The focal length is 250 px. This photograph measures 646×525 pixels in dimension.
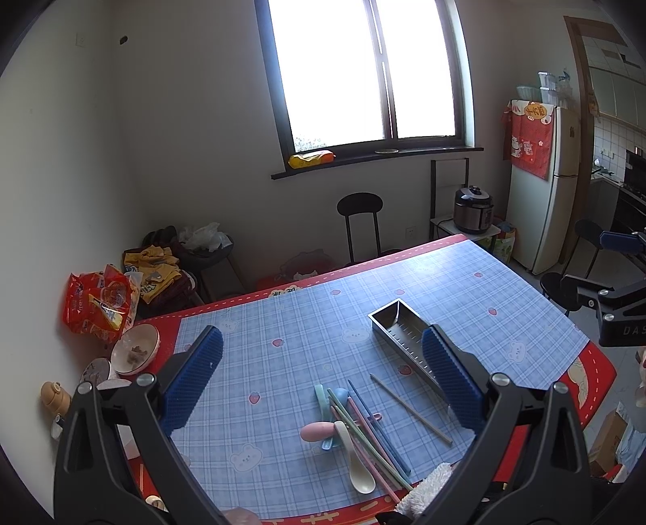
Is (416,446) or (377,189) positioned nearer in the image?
(416,446)

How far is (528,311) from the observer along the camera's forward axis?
1.635 feet

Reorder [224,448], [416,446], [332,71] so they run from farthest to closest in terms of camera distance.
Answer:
[332,71]
[224,448]
[416,446]

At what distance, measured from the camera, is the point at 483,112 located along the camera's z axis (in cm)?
137.9

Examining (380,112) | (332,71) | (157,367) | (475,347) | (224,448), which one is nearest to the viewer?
(224,448)

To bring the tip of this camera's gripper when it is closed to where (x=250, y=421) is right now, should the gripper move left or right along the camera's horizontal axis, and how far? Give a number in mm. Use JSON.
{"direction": "left", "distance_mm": 146}

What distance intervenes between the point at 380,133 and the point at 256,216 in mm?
964

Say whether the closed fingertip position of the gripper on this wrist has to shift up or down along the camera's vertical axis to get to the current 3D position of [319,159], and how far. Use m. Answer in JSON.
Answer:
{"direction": "up", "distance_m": 0.589}

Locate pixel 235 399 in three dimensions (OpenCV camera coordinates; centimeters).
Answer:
(-19.1, 30.5, 45.8)

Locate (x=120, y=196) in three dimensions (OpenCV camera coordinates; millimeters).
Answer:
(-990, -310, 885)

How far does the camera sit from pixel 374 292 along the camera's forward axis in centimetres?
69.7

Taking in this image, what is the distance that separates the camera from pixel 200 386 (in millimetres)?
85

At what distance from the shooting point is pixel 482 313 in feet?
1.784

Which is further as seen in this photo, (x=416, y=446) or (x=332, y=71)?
(x=332, y=71)

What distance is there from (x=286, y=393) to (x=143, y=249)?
950 mm

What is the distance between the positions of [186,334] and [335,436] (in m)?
0.525

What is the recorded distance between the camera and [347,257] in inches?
64.62

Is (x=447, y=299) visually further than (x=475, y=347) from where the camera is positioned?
Yes

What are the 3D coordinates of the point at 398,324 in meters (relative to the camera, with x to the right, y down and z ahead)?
(0.185, 0.160, 0.579)

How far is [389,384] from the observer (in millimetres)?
450

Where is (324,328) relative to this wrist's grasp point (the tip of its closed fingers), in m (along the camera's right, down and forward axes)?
(0.003, 0.138, 0.482)

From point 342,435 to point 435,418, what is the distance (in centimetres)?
17.8

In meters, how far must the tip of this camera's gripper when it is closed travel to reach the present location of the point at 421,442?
0.392

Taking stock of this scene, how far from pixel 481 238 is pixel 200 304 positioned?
168.2cm

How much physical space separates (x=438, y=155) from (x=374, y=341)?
1469 millimetres

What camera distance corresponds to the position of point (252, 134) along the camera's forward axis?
116.5 centimetres

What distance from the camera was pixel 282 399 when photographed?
17.84 inches
